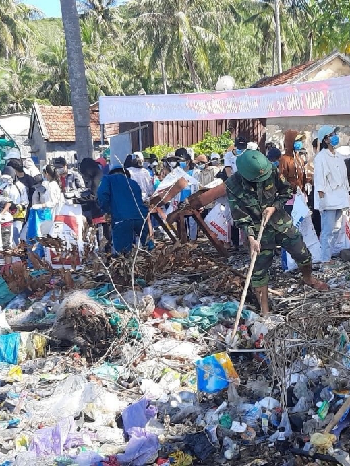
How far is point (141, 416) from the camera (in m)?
4.125
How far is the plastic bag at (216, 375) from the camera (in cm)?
446.9
